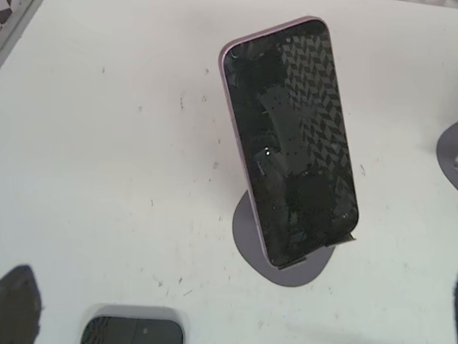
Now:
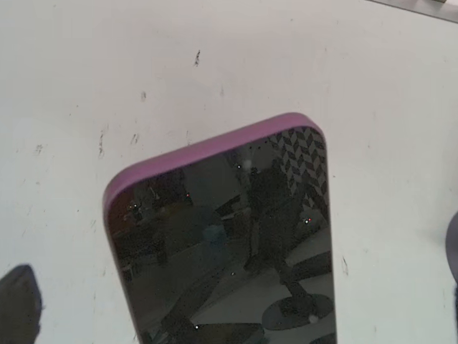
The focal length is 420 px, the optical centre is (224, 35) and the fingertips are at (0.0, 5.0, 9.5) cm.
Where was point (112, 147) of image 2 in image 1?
[189, 105]
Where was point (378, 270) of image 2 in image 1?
[387, 171]
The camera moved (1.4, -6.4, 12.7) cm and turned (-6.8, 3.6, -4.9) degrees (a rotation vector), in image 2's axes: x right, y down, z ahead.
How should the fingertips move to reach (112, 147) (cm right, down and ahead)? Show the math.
Same point in image 1: (189, 105)
Lens distortion: small
With the camera's turn undone = (189, 105) rotated by (6.8, -3.6, 4.9) degrees = (159, 51)
Parallax in y = 51 - 147 = -96 px
Pixels from centre = 51 - 35 = 16 px
Depth = (focal length * move down - pixels from centre * move ahead) / parallax = (420 * (-6.4) - 16 * 12.7) / (-96) = (-2688 - 203.2) / (-96) = -2891.2 / (-96) = 30.1 cm
Right of the camera ~ -8.1 cm
Down from the camera ~ 7.5 cm
From the fingertips = (right, down, depth) - fingertips = (-8.1, 7.5, 30.1) - (0.0, 5.0, 9.5) = (-8.1, 2.5, 20.6) cm
Between the fingers? no
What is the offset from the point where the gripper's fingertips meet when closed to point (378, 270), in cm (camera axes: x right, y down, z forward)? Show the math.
Same point in image 1: (387, 171)
Lens distortion: small
With the camera's turn undone = (387, 171) rotated by (6.8, -3.6, 4.9) degrees = (343, 127)
Parallax in y = 127 - 270 = -143 px
Pixels from centre = 127 - 35 = 92 px
Depth = (focal length * move down - pixels from centre * move ahead) / parallax = (420 * (-6.4) - 92 * 12.7) / (-143) = (-2688 - 1168.4) / (-143) = -3856.4 / (-143) = 27.0 cm
Right of the camera ~ 9.8 cm
Down from the camera ~ 14.0 cm
From the fingertips = (right, down, depth) - fingertips = (9.8, 14.0, 27.0) - (0.0, 5.0, 9.5) = (9.8, 9.0, 17.5) cm
Between the fingers? no
